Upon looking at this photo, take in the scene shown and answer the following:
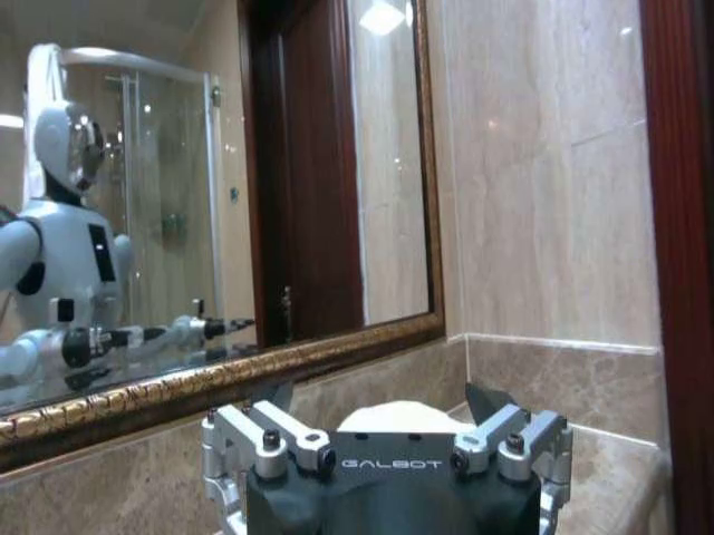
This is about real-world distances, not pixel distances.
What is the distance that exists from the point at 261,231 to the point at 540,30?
1291 millimetres

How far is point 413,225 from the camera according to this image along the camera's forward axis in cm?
101.5

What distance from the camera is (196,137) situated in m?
2.160

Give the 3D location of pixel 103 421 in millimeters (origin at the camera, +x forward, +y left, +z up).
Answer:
(413, 295, -130)

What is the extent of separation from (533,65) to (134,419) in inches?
33.54

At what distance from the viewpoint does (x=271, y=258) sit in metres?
1.713

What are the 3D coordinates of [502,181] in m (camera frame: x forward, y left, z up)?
(0.814, -0.321, 0.152)

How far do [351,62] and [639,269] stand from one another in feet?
2.983

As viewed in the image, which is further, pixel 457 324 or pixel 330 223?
pixel 330 223

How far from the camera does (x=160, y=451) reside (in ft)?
1.483

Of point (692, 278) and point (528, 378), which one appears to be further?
point (528, 378)

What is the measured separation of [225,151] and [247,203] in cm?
39.8

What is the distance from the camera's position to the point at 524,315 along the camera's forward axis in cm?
77.8

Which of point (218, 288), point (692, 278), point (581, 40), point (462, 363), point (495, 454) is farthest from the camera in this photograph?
point (218, 288)

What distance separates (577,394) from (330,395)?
1.552 ft

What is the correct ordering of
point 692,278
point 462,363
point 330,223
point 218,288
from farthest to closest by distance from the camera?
point 218,288, point 330,223, point 462,363, point 692,278

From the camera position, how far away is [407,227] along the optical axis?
1034 mm

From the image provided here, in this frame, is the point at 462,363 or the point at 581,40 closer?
the point at 581,40

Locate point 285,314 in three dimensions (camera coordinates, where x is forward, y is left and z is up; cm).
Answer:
(169.8, 35.2, -15.4)

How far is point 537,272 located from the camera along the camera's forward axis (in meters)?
0.758

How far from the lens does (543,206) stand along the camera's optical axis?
0.745 m

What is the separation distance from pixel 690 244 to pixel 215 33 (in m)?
2.232

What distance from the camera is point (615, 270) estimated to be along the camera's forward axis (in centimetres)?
65.1
